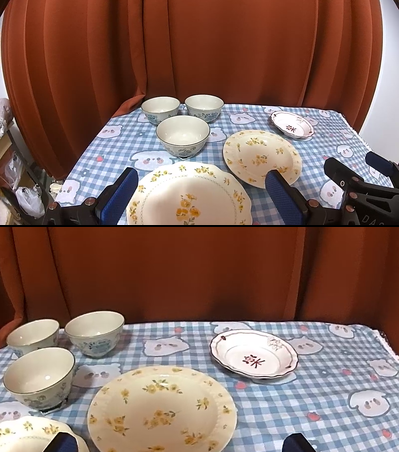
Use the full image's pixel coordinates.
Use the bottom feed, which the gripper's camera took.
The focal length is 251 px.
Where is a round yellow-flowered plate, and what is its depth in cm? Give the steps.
Pixel: (160, 416)
Edge pixels: (86, 420), (236, 420)
Span in pixels = 236 - 86 = 150 px
Real span: about 19.9 cm
Distance = focal length * real span / span in pixels = 251 * 19.9 / 150 = 33.3 cm
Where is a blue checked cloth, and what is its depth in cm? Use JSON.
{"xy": [344, 411], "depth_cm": 36.5}
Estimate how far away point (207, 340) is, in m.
0.57
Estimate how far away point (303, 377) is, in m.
0.45
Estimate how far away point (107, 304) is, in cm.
59.5
